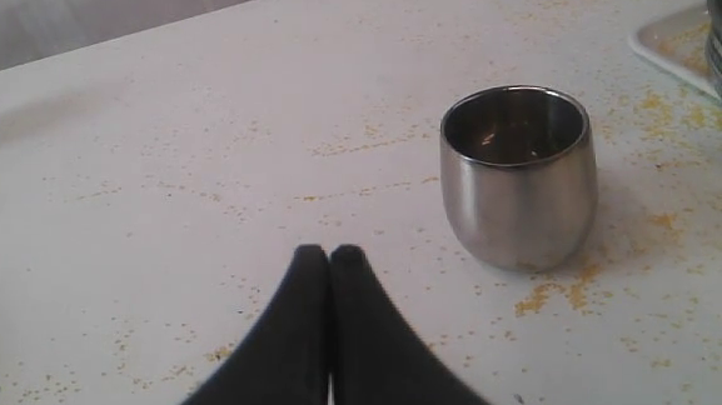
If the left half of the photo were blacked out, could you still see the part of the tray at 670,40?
Yes
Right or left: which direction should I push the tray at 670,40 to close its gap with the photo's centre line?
Left
